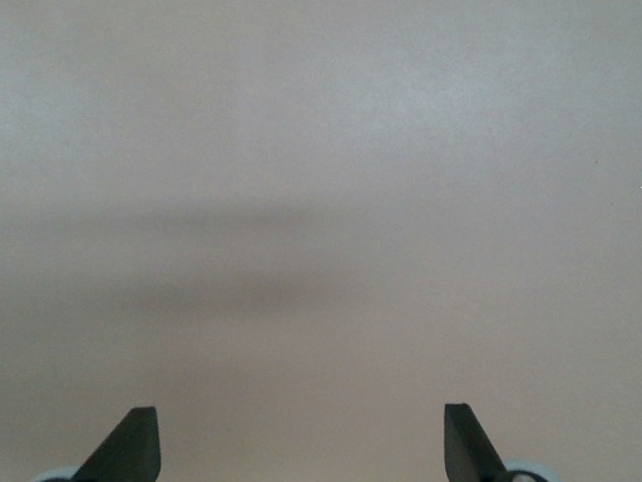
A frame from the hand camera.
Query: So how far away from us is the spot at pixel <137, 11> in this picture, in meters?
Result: 0.580
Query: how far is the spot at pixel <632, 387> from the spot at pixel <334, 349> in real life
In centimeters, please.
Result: 40.5
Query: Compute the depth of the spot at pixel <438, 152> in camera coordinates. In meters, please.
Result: 0.593
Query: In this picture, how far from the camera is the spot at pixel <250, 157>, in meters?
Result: 0.606
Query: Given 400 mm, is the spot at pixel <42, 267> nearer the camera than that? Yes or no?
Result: No.
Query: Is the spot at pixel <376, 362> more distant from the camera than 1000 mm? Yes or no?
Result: No.
